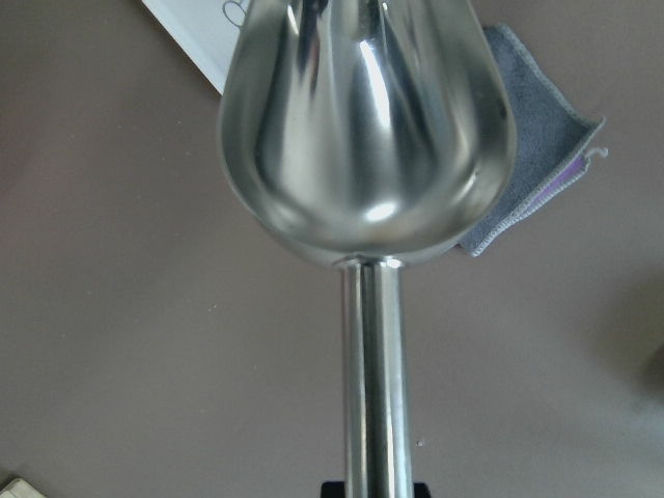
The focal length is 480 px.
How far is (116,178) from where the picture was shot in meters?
0.351

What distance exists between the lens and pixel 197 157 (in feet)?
1.146

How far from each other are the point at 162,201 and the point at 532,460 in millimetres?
377

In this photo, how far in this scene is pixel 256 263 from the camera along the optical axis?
36.9 cm

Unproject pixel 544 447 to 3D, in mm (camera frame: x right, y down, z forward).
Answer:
(183, 174, 415)

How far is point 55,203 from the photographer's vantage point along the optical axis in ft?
1.163

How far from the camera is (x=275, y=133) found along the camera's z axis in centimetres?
14.5

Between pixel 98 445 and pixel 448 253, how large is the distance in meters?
0.331

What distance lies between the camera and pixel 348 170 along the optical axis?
0.449ft

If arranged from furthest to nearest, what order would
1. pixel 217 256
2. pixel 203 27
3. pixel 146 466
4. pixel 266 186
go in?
pixel 146 466
pixel 217 256
pixel 203 27
pixel 266 186

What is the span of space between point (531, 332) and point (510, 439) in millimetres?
99

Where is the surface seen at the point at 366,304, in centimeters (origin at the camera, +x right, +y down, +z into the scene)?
(0.8, 1.4, 12.1)

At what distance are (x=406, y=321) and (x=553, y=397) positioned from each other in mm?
146

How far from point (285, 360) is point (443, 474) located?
17.4 cm

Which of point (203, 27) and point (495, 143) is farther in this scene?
point (203, 27)

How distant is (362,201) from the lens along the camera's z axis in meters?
0.135

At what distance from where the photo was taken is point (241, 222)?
1.186ft

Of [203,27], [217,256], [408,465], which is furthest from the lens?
[217,256]

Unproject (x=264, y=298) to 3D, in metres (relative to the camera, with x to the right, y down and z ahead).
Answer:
(-0.054, 0.040, 0.376)

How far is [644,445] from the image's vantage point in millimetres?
418

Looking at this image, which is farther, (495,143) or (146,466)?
(146,466)

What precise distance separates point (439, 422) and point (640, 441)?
0.180m
